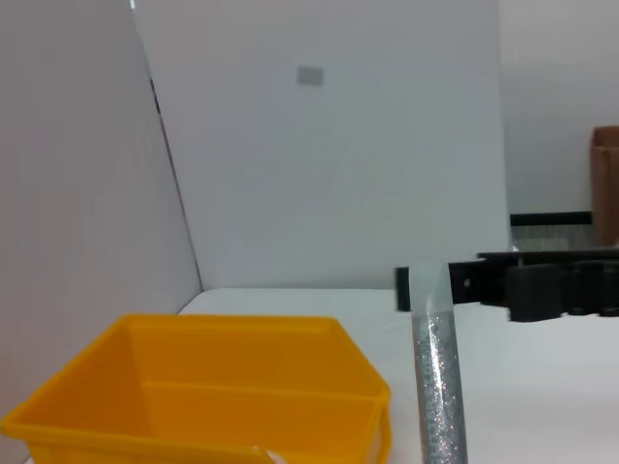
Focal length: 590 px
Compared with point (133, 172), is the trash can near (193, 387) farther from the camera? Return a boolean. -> false
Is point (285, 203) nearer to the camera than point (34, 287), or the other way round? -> point (34, 287)
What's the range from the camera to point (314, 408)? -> 44.3cm
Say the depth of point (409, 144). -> 65.8cm
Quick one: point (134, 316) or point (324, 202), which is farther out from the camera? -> point (324, 202)
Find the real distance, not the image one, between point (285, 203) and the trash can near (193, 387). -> 30.7cm
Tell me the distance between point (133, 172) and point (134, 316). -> 24.5cm
